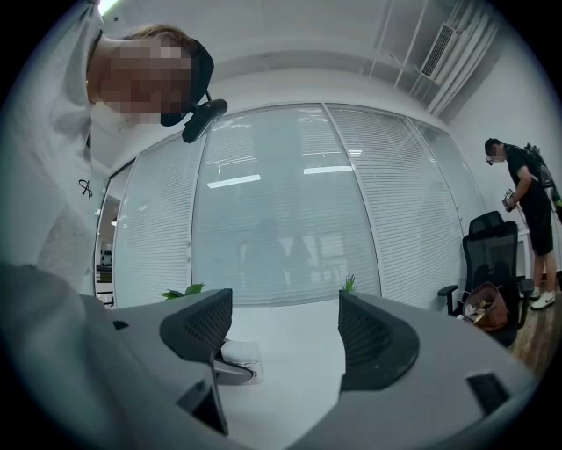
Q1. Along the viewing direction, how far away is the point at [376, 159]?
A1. 30.8 inches

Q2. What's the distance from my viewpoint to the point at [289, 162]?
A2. 31.5 inches

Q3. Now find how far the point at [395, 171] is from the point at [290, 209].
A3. 32.6 inches

